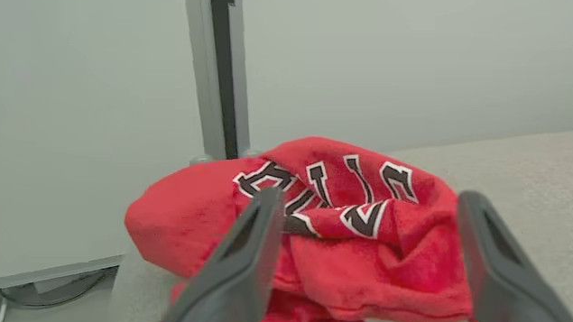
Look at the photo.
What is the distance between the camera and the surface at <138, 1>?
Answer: 25 in.
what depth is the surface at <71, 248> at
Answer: 30 in.
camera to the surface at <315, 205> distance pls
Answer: 11 in.
